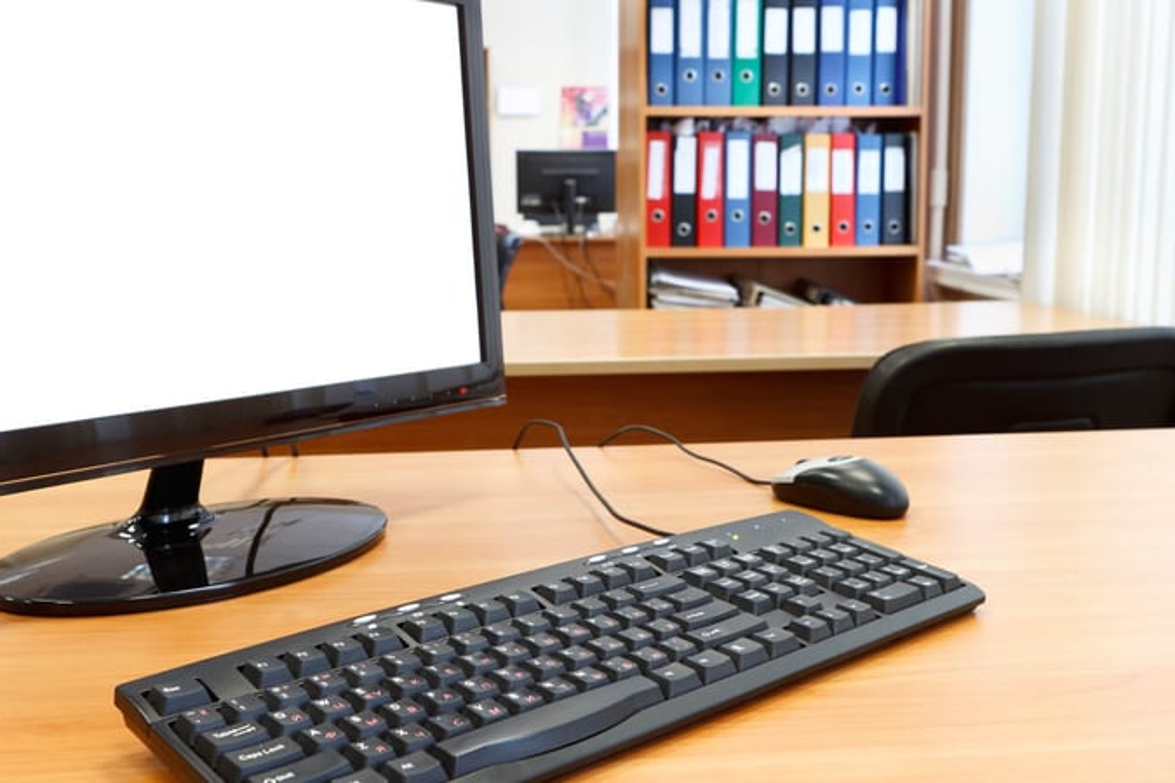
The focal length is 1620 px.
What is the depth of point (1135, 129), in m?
3.771
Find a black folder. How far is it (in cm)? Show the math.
Pixel: (683, 192)
Edges: (681, 246), (683, 134)
Size in pixels = √((683 − 681)² + (246 − 134)²) = 112 px
Real size ≈ 31.7 cm
Depth = focal length × real size / size in pixels = 1620 × 31.7 / 112 = 458.5 cm
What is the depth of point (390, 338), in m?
1.895
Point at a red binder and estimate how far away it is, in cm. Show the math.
Pixel: (711, 188)
Edges: (709, 246), (711, 133)
Size in pixels = √((711 − 709)² + (246 − 133)²) = 113 px
Real size ≈ 32.3 cm
Depth = focal length × real size / size in pixels = 1620 × 32.3 / 113 = 463.1 cm
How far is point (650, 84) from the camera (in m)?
4.536
